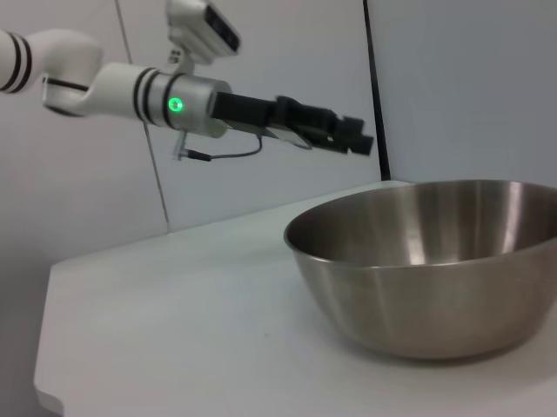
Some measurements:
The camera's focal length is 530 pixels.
How distant is the point at 68,218 from the point at 431,82 (centimeters)? No need to be exact. Approximately 57 centimeters.
How distant is the point at 486,342 from the point at 246,120 (centimeters)? No need to be exact. Approximately 28 centimeters.
How distant is the point at 287,32 from the point at 480,247 (centimeters)? No need to be exact. Approximately 51 centimeters.
what depth is the point at 140,294 at
(Unit: centimeters) No need to be exact. Approximately 59 centimeters.
What's the range from the camera to the point at 480,247 (centimeters)? No need to be exact. Approximately 46 centimeters.
What's the distance to the point at 486,342 from the camera position (centimeters)? No need to be exact. Approximately 35 centimeters.
How far does the point at 246,120 lie from the point of view of this shot (centimeters)? No need to be exact. Approximately 50 centimeters.
